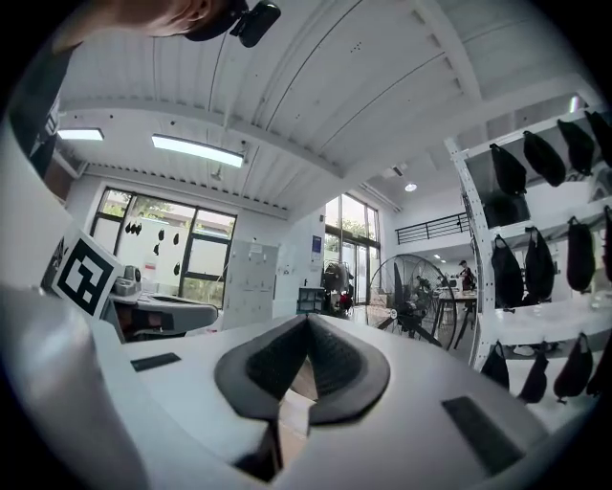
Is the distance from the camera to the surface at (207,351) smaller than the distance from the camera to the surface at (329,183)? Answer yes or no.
yes
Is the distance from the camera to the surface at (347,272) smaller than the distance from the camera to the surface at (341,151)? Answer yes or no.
no
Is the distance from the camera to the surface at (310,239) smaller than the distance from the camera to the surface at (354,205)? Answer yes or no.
yes
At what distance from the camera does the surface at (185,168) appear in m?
2.01 m
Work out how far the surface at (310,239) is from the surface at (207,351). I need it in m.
3.92 m
